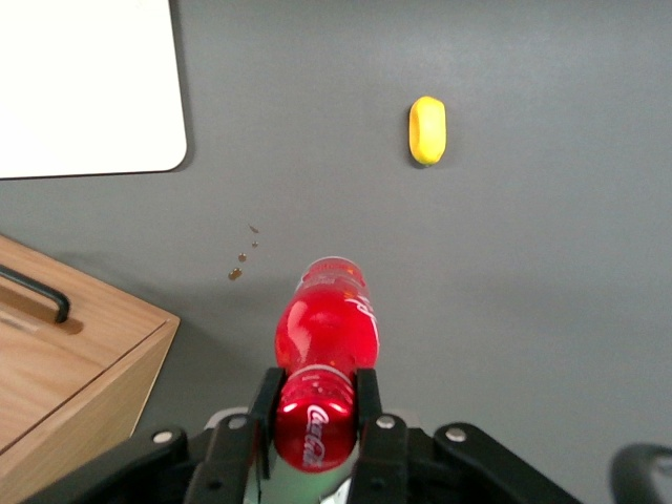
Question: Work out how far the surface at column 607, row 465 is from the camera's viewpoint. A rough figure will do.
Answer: Depth: 0.66 m.

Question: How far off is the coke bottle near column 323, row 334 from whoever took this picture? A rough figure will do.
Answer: Estimated at 0.17 m.

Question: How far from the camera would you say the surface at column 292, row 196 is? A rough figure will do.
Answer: Roughly 0.56 m.

